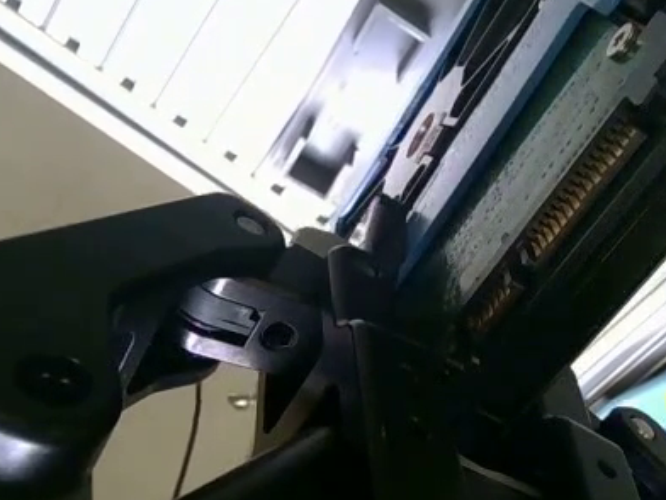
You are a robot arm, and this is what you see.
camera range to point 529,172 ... 4 inches.
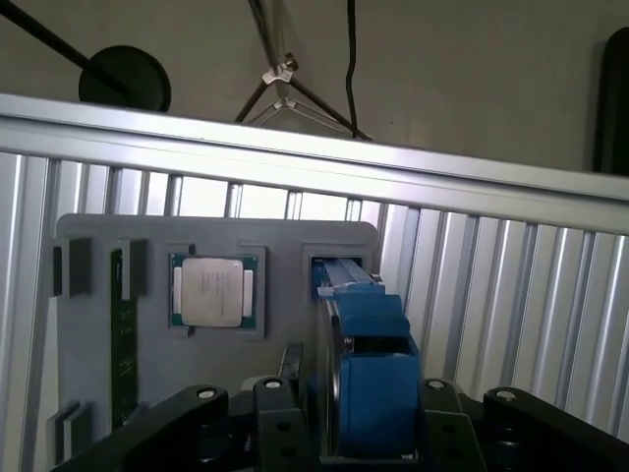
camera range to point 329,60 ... 43 inches.
